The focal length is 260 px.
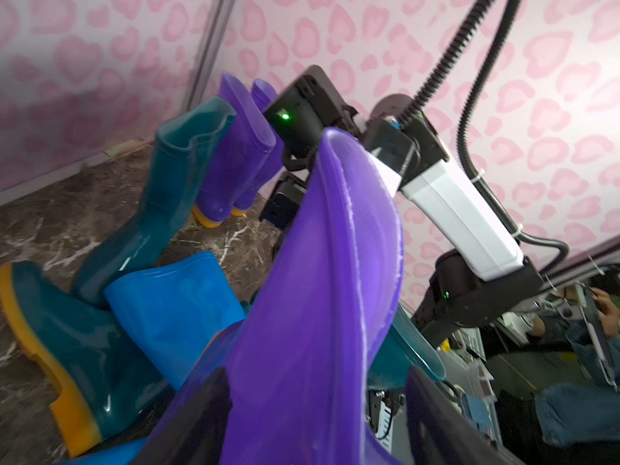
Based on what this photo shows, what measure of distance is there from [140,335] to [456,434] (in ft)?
1.280

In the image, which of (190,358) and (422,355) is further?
(422,355)

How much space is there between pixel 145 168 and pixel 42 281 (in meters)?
0.323

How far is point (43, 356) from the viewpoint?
0.995ft

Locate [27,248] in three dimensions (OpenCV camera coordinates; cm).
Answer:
(-42.9, 2.3, 40.5)

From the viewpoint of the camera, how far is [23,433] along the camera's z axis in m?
0.314

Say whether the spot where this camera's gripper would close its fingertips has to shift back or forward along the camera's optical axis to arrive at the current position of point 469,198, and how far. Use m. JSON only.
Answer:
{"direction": "forward", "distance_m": 0.170}

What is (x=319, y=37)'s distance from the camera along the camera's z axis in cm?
57.7

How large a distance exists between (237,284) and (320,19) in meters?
0.567

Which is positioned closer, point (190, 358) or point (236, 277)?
point (190, 358)

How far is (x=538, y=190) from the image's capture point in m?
0.600

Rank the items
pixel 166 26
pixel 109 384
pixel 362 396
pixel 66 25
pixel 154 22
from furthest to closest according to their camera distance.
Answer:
pixel 166 26
pixel 154 22
pixel 66 25
pixel 109 384
pixel 362 396

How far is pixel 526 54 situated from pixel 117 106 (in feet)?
2.648

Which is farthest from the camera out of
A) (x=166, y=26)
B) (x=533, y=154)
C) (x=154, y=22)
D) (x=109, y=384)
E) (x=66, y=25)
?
(x=533, y=154)

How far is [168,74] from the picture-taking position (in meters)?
0.600

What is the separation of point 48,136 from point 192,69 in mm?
347

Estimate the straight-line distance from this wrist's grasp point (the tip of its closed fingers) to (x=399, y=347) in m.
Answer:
0.328

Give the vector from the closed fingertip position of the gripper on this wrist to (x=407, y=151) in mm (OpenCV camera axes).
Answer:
(58, -98, 65)

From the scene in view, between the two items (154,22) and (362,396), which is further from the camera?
(154,22)

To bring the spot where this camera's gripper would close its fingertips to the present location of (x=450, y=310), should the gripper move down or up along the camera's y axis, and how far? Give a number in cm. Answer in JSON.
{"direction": "down", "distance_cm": 5.1}

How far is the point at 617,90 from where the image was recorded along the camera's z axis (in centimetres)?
46.7

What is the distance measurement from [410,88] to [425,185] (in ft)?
1.381

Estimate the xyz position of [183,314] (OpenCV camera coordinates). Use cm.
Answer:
(-18.2, 11.1, 38.0)

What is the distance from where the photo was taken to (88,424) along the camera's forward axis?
0.306 m

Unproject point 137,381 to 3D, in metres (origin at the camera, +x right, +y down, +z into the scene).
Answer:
(-0.232, 0.189, 0.357)

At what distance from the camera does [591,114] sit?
0.497 m

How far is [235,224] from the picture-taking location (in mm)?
659
